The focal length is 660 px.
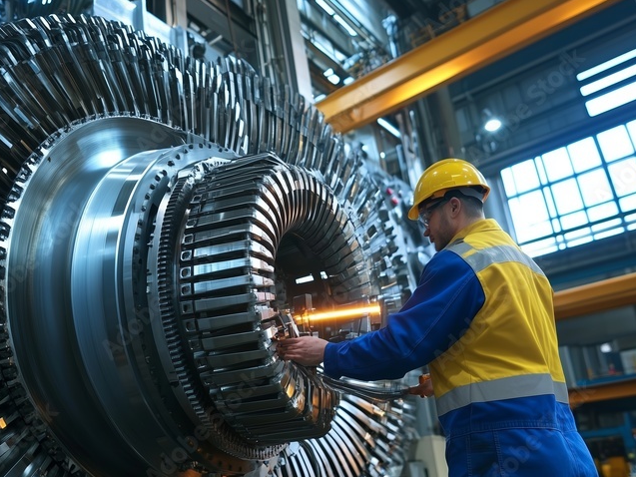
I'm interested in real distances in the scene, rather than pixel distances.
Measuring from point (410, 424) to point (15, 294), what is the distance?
6.44 ft

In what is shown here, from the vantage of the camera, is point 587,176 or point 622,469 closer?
point 622,469

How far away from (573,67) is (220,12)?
1211 cm

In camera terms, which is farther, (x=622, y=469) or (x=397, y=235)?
(x=622, y=469)

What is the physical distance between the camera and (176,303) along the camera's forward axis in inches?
58.5

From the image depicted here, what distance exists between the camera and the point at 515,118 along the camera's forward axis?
15.2m

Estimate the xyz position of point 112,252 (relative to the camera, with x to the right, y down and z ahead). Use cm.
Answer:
(-50, 3, 154)

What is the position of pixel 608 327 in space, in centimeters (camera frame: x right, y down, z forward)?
(632, 196, 1505)

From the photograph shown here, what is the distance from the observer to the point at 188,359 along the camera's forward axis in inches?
58.6

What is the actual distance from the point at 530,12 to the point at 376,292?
147 inches

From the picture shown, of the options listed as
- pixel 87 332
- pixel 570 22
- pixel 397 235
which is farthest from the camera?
pixel 570 22

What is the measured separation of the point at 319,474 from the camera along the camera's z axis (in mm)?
2189

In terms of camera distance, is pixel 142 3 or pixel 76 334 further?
pixel 142 3

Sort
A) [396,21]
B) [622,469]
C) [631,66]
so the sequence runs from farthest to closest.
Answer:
[631,66] > [622,469] > [396,21]

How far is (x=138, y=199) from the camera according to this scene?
1.61 meters

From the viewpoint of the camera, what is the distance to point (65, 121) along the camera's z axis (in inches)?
65.4

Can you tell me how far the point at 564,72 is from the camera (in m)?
14.7

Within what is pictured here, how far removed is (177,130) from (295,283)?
61cm

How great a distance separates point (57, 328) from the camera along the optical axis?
58.6 inches

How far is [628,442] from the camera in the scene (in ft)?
32.9

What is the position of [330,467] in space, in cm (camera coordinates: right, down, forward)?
(4, 79, 225)

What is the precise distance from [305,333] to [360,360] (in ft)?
1.13

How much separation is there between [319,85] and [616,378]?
8.03 metres
